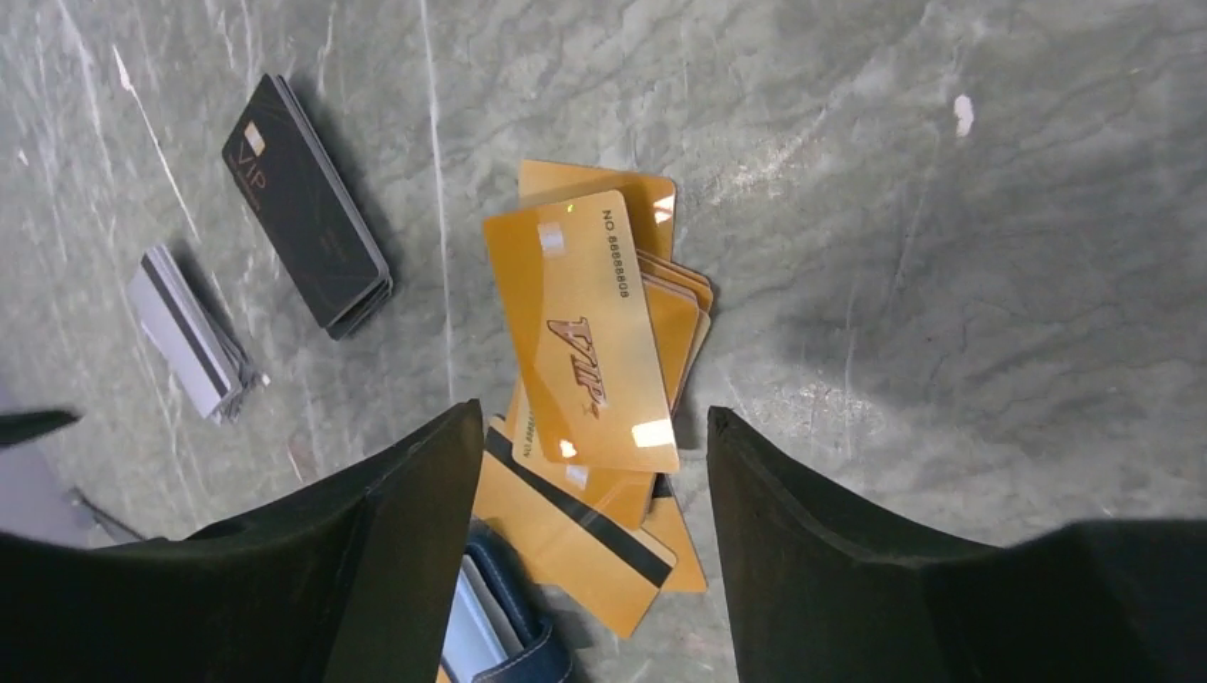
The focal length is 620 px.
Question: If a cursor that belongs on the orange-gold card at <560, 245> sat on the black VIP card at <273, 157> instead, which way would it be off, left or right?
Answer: Left.

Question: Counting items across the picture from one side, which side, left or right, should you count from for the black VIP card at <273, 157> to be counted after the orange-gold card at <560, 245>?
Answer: Right.

